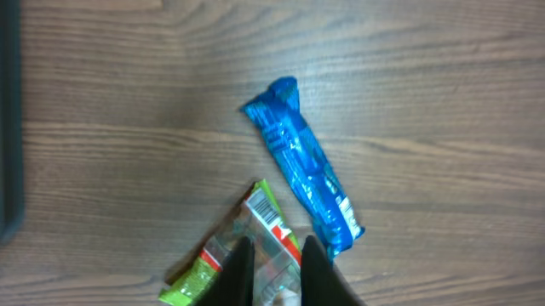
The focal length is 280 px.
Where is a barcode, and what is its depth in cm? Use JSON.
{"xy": [258, 202], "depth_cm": 27.6}
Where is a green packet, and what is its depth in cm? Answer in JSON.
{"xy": [256, 222], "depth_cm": 27.3}
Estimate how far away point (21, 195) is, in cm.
27.2
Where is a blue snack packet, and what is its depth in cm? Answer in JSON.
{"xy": [271, 110], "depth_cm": 24.9}
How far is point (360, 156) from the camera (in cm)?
30.0
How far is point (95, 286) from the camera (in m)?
0.299
